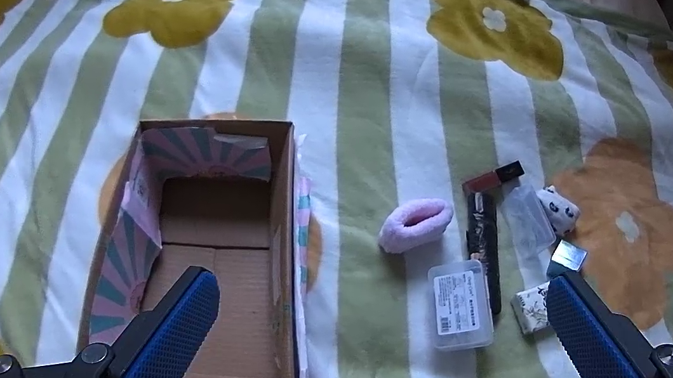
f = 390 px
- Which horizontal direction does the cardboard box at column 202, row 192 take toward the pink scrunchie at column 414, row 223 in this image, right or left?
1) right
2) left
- 1) right
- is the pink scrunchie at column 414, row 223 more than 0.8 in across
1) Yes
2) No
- 1) Yes
